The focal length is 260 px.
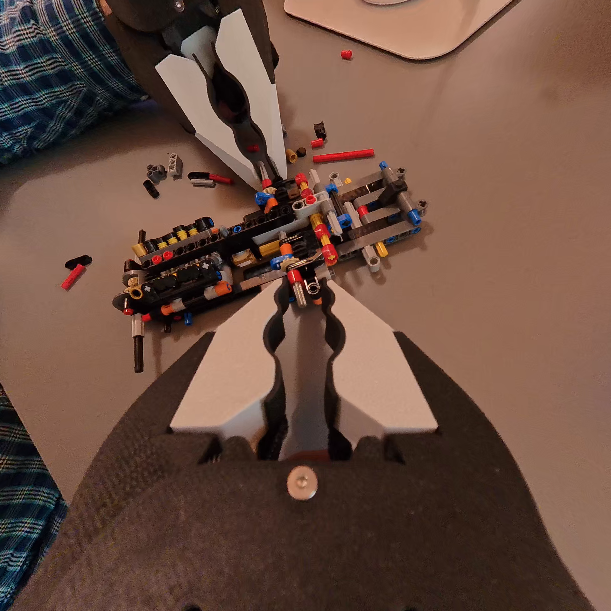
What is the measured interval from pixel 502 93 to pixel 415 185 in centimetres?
10.3

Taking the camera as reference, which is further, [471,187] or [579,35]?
[579,35]

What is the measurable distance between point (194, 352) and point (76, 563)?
5.1cm

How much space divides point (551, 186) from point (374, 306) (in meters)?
0.13

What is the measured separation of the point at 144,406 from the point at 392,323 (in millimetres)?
129

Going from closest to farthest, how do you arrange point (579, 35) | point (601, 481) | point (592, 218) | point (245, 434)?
point (245, 434) < point (601, 481) < point (592, 218) < point (579, 35)

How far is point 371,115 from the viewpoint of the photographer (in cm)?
21.5

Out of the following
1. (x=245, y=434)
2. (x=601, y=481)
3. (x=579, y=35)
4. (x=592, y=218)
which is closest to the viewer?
(x=245, y=434)

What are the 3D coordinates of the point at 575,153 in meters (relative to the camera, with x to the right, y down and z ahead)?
(0.173, -0.097, 0.164)

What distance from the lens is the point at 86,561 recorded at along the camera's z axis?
0.04 metres

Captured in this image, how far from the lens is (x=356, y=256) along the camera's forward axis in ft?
0.57

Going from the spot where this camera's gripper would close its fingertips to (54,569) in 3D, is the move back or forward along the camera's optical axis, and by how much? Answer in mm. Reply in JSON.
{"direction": "back", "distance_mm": 110}

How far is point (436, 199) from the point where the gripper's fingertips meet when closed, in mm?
109

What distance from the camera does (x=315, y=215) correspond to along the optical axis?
6.29 inches

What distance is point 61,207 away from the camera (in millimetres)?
263

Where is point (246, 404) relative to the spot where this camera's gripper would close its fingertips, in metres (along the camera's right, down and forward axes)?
(-0.016, 0.041, -0.085)

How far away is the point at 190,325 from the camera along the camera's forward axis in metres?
0.18

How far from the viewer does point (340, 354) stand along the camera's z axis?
8.5 cm

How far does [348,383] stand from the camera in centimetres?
7.4

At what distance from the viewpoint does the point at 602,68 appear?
181 millimetres

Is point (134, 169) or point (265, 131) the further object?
point (134, 169)

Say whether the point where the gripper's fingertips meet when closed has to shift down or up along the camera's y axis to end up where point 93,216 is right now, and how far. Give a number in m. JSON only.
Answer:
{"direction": "up", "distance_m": 0.071}

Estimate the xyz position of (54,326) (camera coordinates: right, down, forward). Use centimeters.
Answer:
(-20.4, 1.7, 20.9)

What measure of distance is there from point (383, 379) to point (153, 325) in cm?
17.7

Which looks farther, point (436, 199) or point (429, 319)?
point (436, 199)

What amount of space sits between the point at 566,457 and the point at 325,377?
11.5 centimetres

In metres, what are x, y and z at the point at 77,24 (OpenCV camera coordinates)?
(-0.192, -0.237, 0.216)
